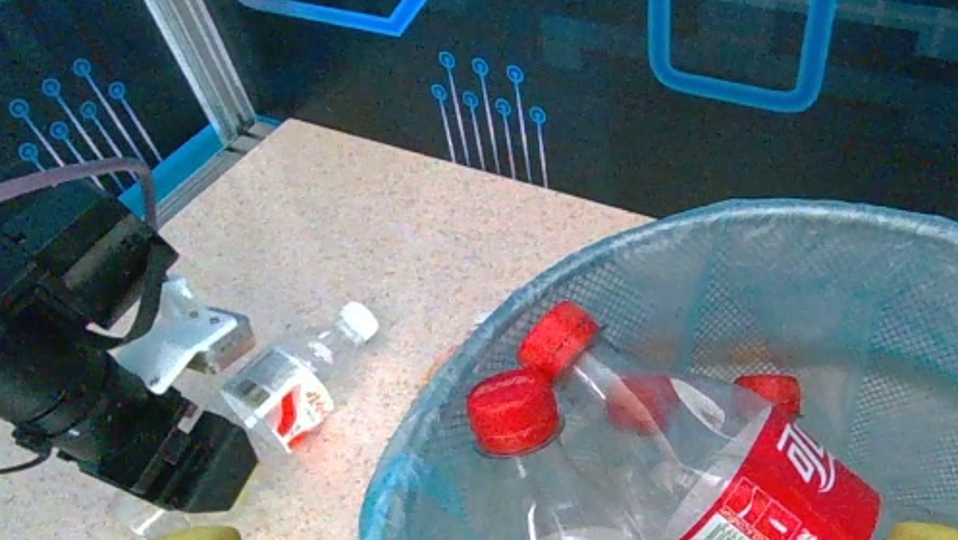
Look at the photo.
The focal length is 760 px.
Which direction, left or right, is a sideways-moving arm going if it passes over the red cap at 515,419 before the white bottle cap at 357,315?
Left.

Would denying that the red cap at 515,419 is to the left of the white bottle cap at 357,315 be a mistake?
No.

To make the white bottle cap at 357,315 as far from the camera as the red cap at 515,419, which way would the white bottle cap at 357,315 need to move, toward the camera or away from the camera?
Toward the camera.

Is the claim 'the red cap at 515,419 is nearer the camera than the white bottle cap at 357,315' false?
No.

